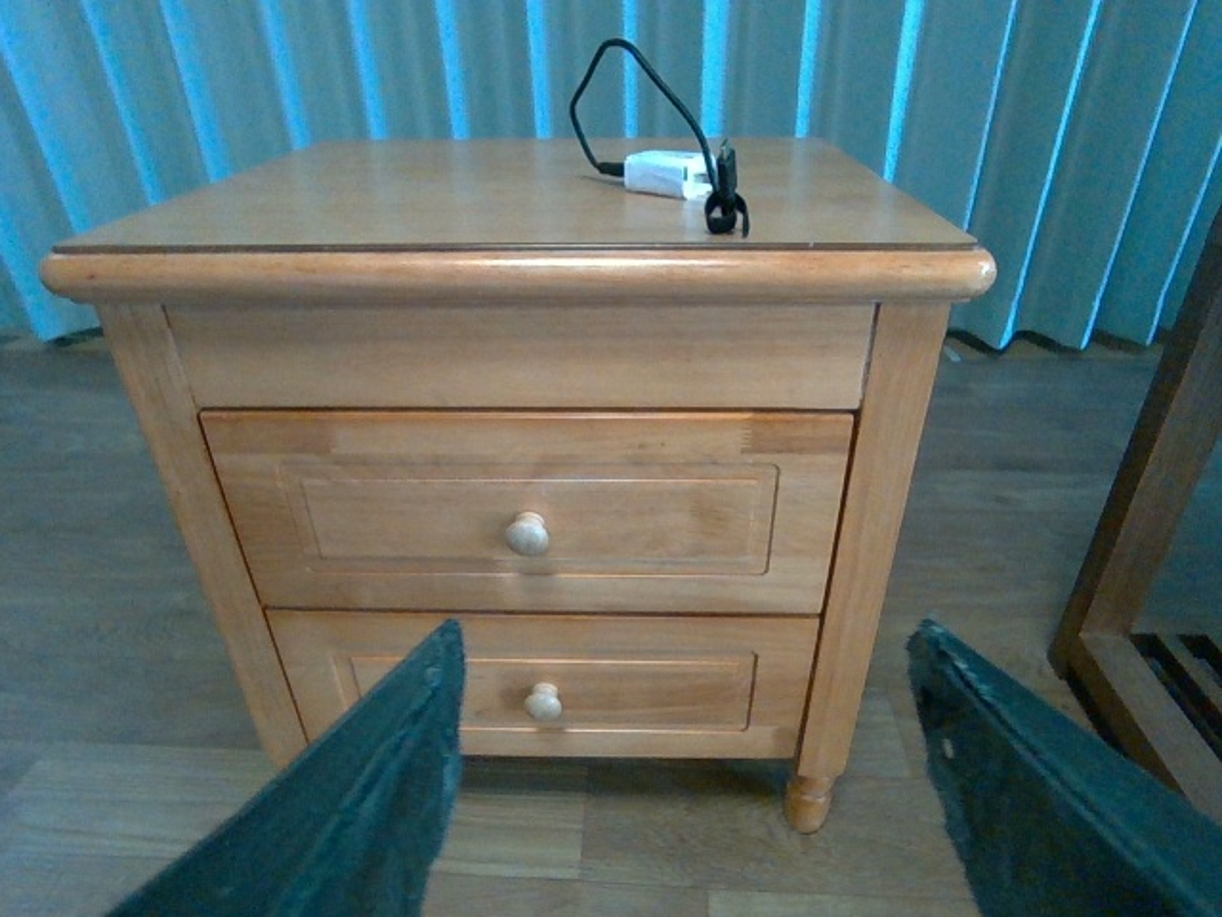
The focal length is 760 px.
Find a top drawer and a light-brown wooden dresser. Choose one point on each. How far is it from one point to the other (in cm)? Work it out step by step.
Top drawer: at (526, 507), depth ≈ 46.4 cm
Light-brown wooden dresser: at (518, 381), depth ≈ 42.3 cm
Difference across the image ≈ 7.2 cm
Depth difference = 46.4 - 42.3 = 4.1 cm
Distance = √(difference across the image² + depth difference²) = √(7.2² + 4.1²) = 8.3 cm
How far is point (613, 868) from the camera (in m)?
0.624
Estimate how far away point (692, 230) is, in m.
0.401
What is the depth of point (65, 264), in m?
0.385
